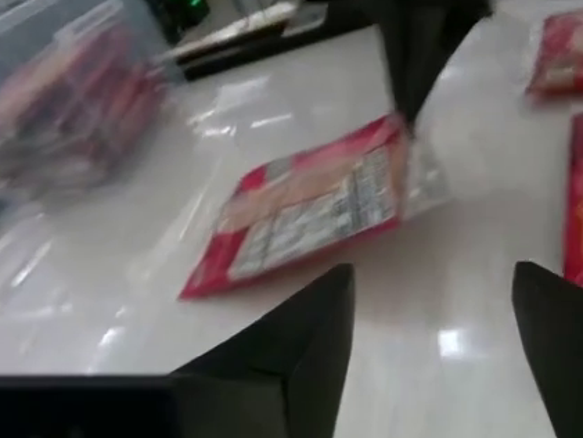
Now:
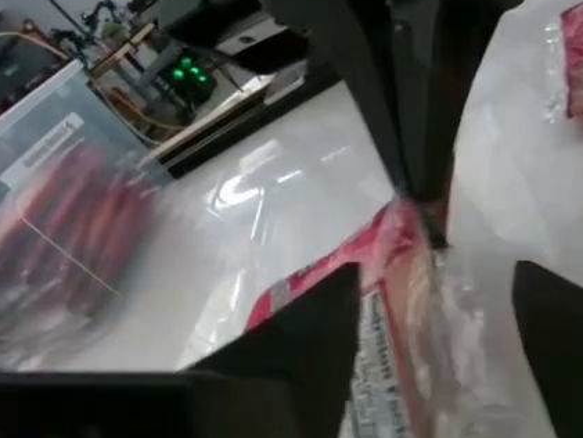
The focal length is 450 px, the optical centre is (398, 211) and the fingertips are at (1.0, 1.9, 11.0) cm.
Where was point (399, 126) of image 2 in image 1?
[405, 73]
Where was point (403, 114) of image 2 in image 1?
[410, 67]
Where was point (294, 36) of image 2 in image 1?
out of view
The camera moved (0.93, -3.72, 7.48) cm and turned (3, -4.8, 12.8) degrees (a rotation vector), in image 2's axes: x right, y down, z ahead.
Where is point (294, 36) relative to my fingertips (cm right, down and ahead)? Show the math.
Same point in image 1: out of view, so can't triangulate
Estimated depth ≈ 19.1 cm
Right of the camera = (x − centre x) × depth ÷ focal length = (294 − 398) × 19.1 ÷ 450 = -4.4 cm
Down from the camera = (y − centre y) × depth ÷ focal length = (36 − 211) × 19.1 ÷ 450 = -7.4 cm
Offset = (right, down, depth) − fingertips = (-4.4, -7.4, 19.1) − (1.0, 1.9, 11.0) = (-5.4, -9.3, 8.1) cm
Between the fingers? no
